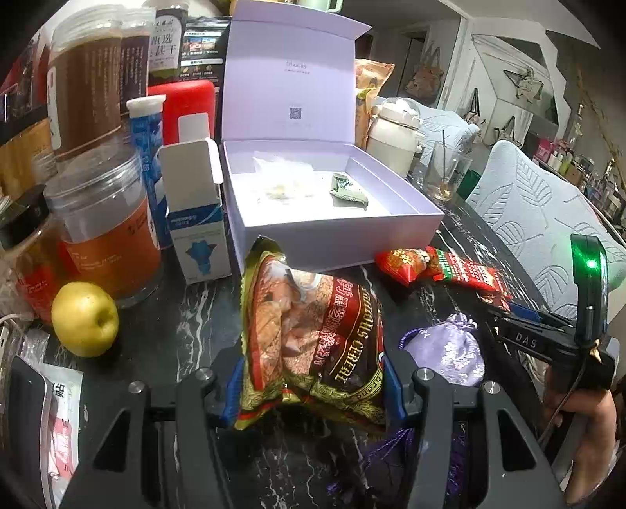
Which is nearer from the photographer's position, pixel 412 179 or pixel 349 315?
pixel 349 315

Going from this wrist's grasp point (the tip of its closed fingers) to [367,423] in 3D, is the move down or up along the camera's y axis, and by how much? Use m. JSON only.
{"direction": "down", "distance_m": 0.032}

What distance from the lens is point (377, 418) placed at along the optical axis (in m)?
0.082

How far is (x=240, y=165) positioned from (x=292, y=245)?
8.56 inches

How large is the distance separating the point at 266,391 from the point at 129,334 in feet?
0.453

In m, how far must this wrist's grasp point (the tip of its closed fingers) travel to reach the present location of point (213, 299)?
0.094

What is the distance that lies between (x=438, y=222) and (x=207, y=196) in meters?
0.241

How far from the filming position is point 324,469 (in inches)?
4.15

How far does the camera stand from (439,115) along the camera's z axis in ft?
2.131

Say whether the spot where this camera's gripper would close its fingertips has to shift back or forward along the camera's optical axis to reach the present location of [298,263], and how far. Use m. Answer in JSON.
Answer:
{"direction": "forward", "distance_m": 0.075}

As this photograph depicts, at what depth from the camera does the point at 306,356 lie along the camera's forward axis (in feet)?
0.275

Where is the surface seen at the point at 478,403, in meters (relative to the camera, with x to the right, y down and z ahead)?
(0.058, 0.048, 0.057)

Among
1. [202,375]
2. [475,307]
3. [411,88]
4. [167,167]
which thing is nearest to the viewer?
[202,375]

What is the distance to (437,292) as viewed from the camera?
0.233 m

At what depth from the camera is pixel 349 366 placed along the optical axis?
84 mm

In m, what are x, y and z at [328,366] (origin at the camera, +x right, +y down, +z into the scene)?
(0.006, 0.038, 0.084)

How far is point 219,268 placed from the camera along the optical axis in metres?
0.190

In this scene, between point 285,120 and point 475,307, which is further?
point 285,120

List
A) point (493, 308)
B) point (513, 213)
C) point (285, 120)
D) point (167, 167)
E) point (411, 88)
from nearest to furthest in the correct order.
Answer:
point (167, 167), point (493, 308), point (285, 120), point (513, 213), point (411, 88)

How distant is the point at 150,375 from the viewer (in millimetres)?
124

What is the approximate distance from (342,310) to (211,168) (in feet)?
0.371

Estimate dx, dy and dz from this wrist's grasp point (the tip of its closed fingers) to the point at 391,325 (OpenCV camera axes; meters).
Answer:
(0.069, 0.017, 0.063)

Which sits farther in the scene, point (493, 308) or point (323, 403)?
point (493, 308)

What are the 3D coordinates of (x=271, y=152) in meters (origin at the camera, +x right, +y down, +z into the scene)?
(-0.061, -0.173, 0.338)

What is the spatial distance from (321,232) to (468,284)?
0.193 metres

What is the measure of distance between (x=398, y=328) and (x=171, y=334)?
0.603ft

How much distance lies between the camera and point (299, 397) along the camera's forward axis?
8.5 centimetres
